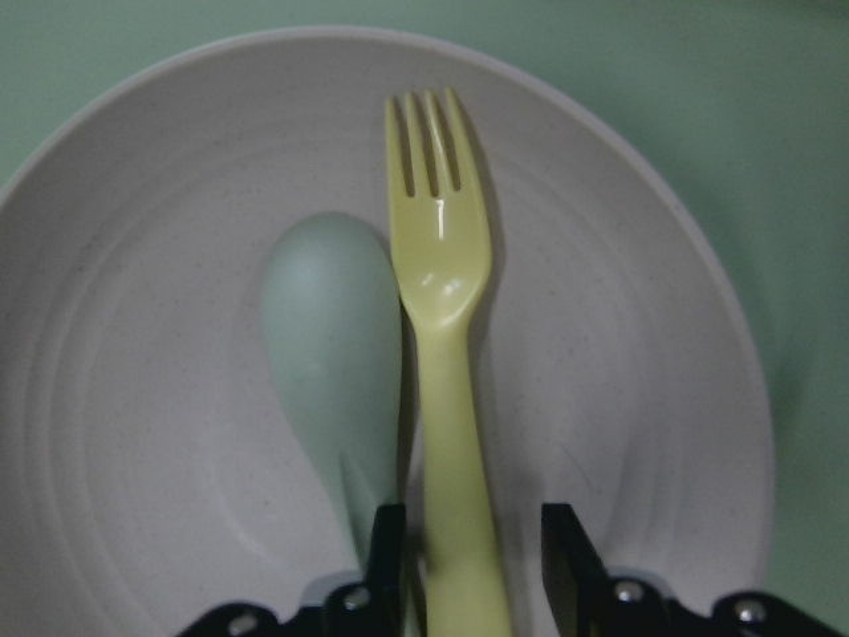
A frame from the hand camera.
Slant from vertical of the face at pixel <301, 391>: 67 deg
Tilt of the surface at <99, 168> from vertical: 41 deg
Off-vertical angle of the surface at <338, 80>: 40 deg
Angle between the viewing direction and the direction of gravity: 7 deg
